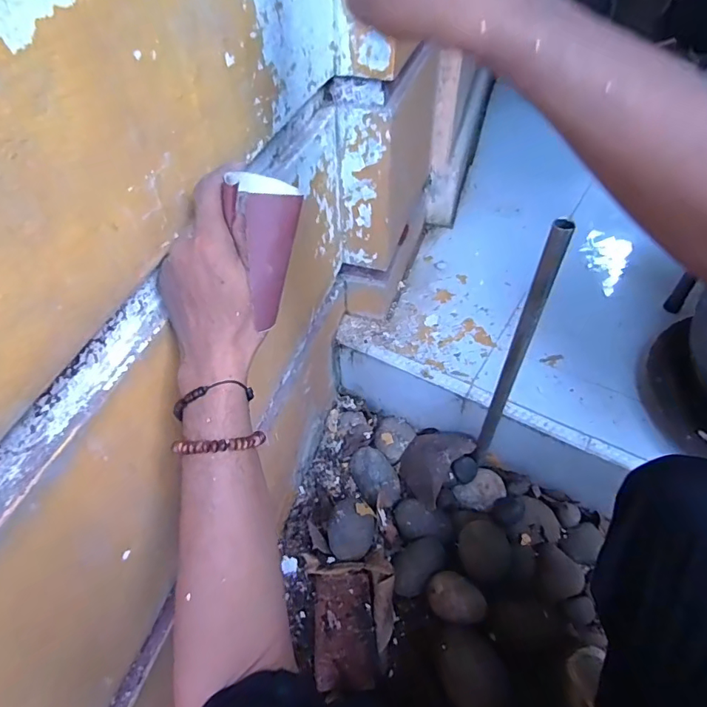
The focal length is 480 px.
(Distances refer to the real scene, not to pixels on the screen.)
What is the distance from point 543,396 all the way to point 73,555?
687mm

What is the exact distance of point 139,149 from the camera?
32.1 centimetres

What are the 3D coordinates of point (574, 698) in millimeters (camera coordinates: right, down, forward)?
(300, 468, 632)

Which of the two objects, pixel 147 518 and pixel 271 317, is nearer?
pixel 271 317

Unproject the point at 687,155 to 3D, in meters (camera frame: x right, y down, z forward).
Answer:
(0.178, -0.106, 0.256)

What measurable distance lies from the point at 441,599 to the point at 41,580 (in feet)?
1.813

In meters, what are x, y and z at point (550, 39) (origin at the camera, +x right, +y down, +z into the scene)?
(0.107, -0.170, 0.262)

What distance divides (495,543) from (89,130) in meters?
0.735

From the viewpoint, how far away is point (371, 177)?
69.9 cm

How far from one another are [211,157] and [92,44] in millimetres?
131

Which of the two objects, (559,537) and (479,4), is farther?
(559,537)

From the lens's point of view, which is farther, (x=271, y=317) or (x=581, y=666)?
(x=581, y=666)

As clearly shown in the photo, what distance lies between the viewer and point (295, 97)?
525 mm

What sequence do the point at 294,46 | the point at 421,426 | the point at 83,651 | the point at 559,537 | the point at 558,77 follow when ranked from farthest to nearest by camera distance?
the point at 421,426 → the point at 559,537 → the point at 294,46 → the point at 83,651 → the point at 558,77

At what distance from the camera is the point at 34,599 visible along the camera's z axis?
1.055ft

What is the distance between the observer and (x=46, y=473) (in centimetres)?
30.3

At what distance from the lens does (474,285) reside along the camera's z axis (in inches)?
37.82

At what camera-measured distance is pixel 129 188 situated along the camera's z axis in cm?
32.0

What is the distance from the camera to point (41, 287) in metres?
0.270

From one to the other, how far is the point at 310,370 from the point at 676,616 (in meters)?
0.556

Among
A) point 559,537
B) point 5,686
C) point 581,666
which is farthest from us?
point 559,537

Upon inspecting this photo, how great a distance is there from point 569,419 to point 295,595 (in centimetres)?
52.6

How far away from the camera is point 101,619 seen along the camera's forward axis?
0.389 meters
